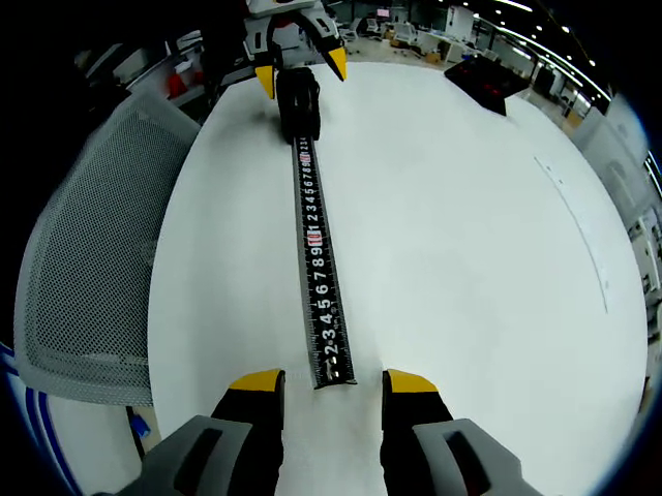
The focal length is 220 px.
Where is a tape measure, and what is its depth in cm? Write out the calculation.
Location: (323, 304)
Edge pixels: (300, 264), (333, 258)
Size in pixels = sqrt((333 - 300)^2 + (264 - 258)^2) = 34 px
True size: about 2.3 cm
Depth = focal length * true size / size in pixels = 220 * 2.3 / 34 = 14.9 cm
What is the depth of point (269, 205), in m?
0.191
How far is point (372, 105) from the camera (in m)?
0.263
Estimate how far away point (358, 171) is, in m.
0.202
